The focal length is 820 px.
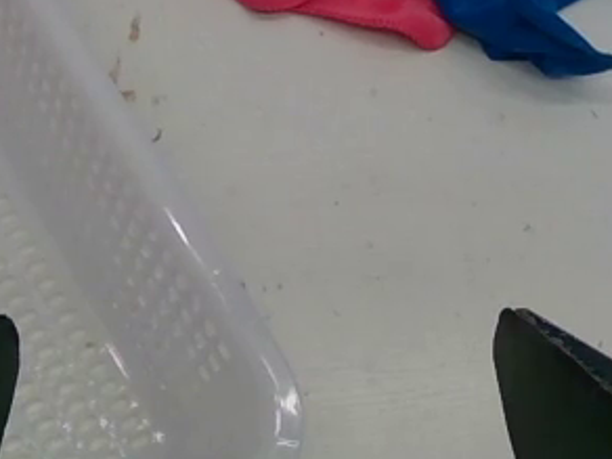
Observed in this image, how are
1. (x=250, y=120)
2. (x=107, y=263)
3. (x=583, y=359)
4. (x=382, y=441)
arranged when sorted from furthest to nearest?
(x=250, y=120) > (x=382, y=441) > (x=107, y=263) > (x=583, y=359)

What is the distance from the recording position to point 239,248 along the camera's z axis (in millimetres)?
410

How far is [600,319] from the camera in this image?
1.420 ft

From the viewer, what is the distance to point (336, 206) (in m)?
0.427

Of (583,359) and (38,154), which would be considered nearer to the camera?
(583,359)

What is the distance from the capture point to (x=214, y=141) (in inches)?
16.80

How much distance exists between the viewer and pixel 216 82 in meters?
0.438

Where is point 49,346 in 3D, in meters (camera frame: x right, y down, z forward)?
(-0.117, 0.053, 0.374)

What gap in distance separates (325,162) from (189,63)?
9.1 cm

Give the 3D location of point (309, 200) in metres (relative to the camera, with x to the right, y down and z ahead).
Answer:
(0.002, -0.016, 0.425)

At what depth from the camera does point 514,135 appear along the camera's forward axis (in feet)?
1.512

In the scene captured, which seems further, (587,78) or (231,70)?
(587,78)

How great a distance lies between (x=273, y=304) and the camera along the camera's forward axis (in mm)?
404

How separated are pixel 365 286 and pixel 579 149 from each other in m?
0.155

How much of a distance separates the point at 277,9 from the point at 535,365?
14.02 inches

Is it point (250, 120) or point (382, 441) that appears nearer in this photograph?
point (382, 441)

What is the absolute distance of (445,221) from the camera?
43.6cm

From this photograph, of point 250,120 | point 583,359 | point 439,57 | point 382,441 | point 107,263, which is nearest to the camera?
point 583,359

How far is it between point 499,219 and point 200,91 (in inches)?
6.89

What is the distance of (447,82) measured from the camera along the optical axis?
46.5cm

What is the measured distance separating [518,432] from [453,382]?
275 millimetres

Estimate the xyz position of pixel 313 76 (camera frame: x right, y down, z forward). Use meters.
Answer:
(0.004, -0.085, 0.450)

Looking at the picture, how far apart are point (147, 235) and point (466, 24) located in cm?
24.2
